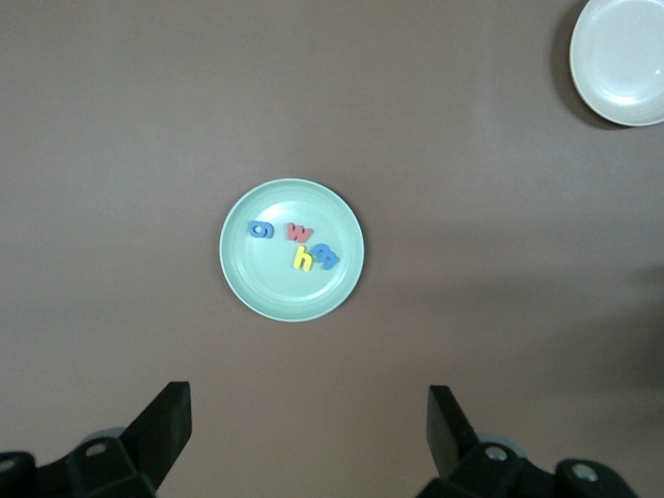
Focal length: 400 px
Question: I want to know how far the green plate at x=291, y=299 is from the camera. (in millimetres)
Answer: 583 mm

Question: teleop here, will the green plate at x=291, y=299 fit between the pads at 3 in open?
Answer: Nope

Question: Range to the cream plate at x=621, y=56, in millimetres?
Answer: 554 mm

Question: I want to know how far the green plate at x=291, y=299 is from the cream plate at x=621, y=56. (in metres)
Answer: 0.574 m

